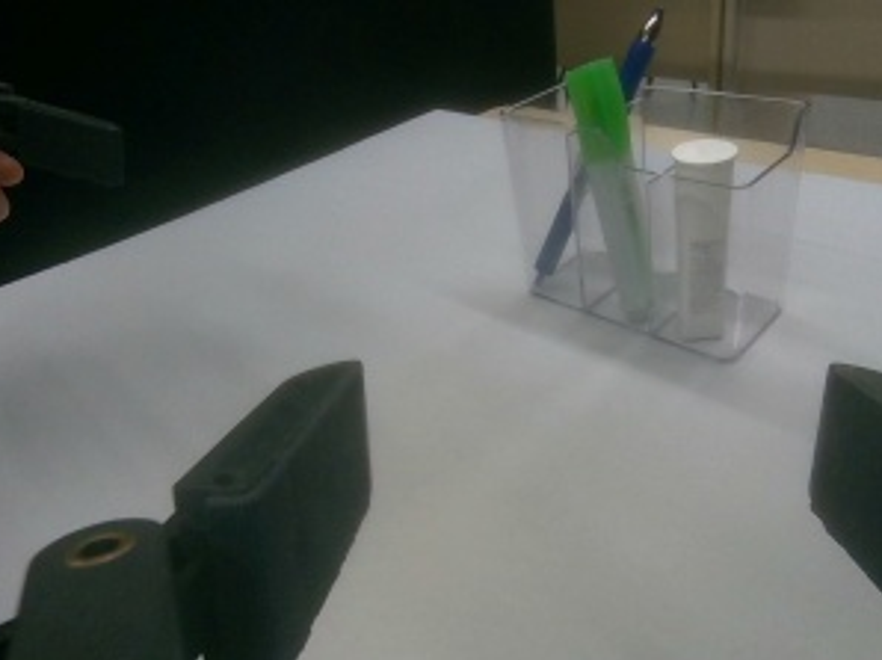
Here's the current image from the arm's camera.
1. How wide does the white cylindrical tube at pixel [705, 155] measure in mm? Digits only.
20
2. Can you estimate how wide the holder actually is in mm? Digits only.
134
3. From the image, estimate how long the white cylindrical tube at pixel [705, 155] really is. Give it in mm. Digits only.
86
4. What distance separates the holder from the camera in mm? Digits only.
325
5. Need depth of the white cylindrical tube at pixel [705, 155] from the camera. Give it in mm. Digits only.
259
